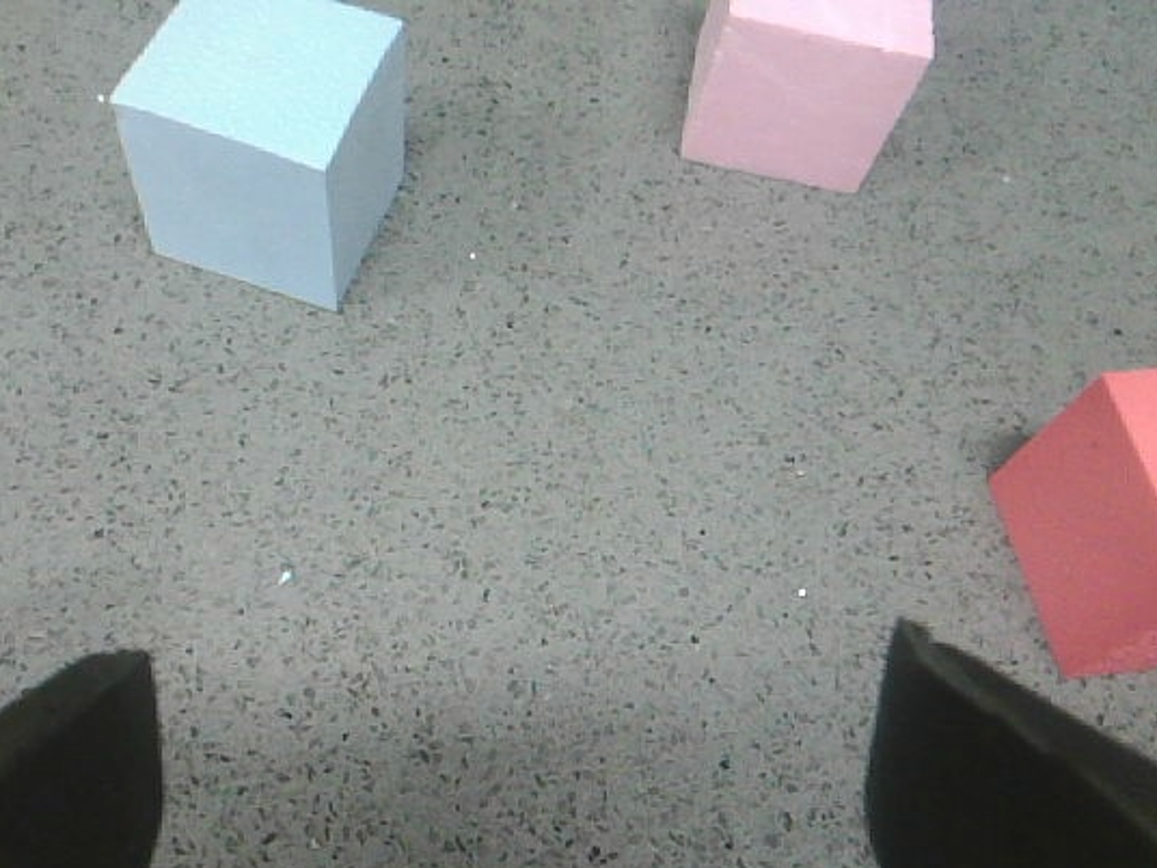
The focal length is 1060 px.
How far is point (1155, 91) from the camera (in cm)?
41.0
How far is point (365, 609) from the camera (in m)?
0.279
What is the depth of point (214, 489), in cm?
29.2
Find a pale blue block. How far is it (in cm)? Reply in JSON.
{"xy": [257, 106], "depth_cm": 27.8}
